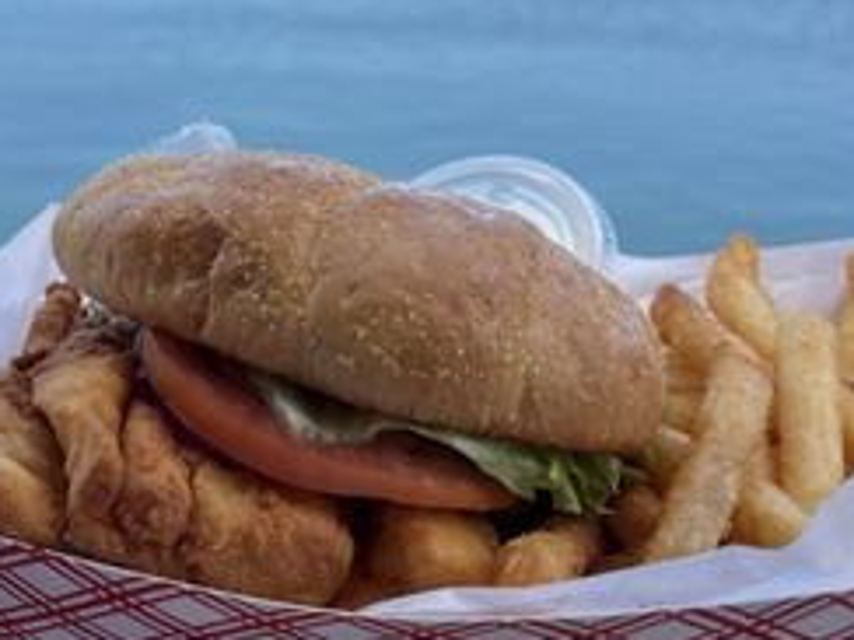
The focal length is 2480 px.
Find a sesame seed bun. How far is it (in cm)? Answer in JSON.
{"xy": [369, 295], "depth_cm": 46.3}
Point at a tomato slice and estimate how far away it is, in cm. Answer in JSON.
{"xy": [299, 456], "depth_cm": 46.3}
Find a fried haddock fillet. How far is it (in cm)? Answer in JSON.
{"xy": [124, 473], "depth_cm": 45.8}
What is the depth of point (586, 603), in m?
0.44
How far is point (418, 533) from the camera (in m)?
0.46
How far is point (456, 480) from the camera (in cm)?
46.9
